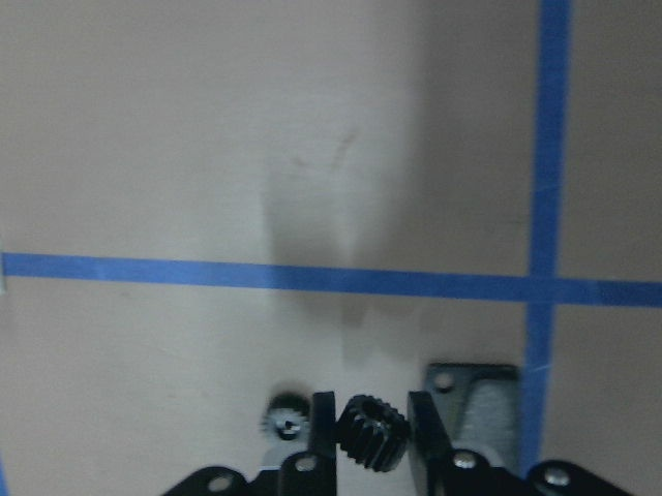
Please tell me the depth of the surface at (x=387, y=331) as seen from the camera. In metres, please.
Roughly 0.191 m

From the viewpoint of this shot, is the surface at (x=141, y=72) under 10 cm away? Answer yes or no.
No

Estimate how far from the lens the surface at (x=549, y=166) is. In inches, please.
Roughly 6.7 in

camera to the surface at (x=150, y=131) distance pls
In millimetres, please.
Roughly 180 mm

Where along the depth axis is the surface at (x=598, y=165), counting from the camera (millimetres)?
Roughly 168 mm

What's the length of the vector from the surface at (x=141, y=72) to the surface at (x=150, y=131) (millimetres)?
Roughly 21 mm

